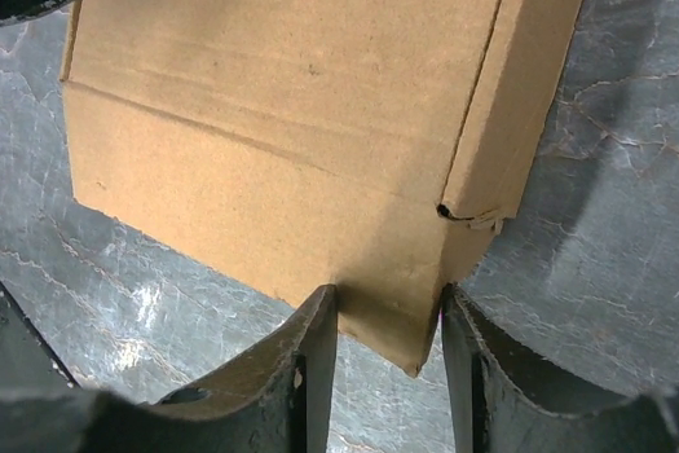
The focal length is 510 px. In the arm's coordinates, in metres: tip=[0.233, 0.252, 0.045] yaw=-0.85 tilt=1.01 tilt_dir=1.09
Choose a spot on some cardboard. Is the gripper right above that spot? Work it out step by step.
Cardboard: pixel (311, 105)
Going straight down, the gripper lands at: (388, 298)
Error right in the picture ≈ -0.012 m
Error up in the picture ≈ 0.054 m
Picture right, in the arm's axes = (cos(yaw), sin(yaw)) = (cos(-0.85), sin(-0.85)) = (0.660, -0.751)
Picture up, in the arm's axes = (-sin(yaw), cos(yaw)) = (0.751, 0.660)
Move = error right × picture right + error up × picture up = -0.012 × (0.660, -0.751) + 0.054 × (0.751, 0.660) = (0.033, 0.045) m
Target = tip + move = (0.233, 0.252) + (0.033, 0.045) = (0.266, 0.297) m
Length of the move = √(0.033² + 0.045²) = 0.056 m
Lined up (within 0.02 m)? 0.056 ≥ 0.02, so no
